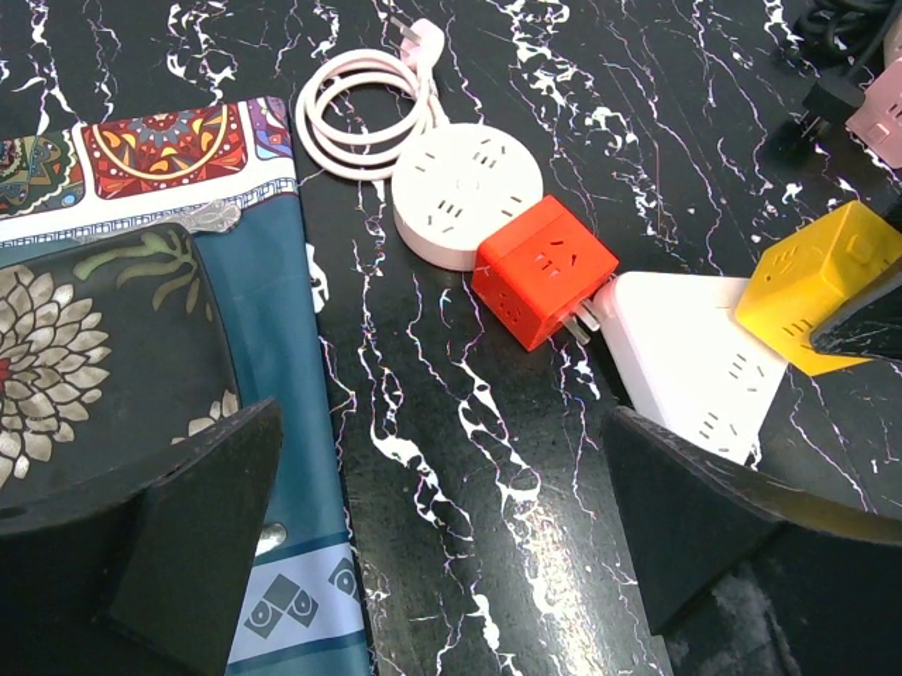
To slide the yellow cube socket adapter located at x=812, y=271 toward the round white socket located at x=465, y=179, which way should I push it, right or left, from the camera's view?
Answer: left
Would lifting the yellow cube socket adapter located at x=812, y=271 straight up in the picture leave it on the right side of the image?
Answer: yes
